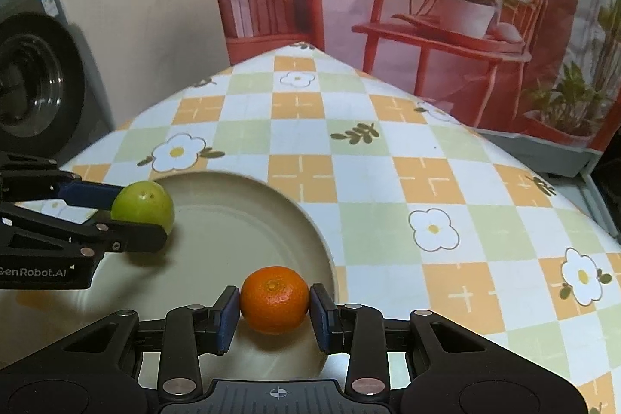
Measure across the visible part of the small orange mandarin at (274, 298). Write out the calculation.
Real size ≈ 3.1 cm
Opposite edges: (274, 265), (274, 335)
Size in the image = 335 - 265 = 70 px
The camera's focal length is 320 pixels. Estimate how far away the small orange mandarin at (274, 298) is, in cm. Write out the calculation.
Depth = focal length · real size / size in the image = 320 · 3.1 / 70 = 14.2 cm
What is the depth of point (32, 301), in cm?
20.6
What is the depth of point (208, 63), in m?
0.957
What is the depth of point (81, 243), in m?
0.139
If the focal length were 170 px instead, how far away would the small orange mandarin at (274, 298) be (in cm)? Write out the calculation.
Depth = focal length · real size / size in the image = 170 · 3.1 / 70 = 7.5 cm
